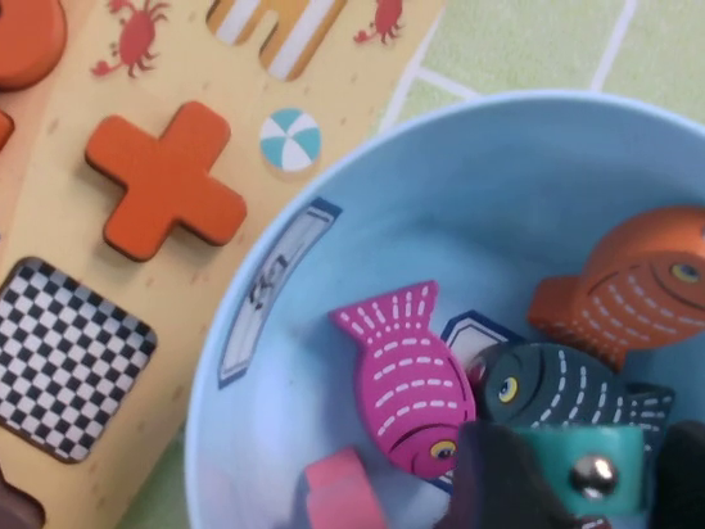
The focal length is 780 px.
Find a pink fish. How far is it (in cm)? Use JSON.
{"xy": [403, 378], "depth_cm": 15.4}
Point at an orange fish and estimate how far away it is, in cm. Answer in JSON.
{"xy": [641, 288], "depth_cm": 14.0}
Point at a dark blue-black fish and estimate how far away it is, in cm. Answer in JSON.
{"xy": [557, 387], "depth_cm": 15.2}
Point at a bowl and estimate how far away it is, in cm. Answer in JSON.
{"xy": [269, 424], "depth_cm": 16.1}
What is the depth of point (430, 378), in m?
0.15
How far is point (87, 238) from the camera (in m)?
0.17
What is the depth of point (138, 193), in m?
0.16
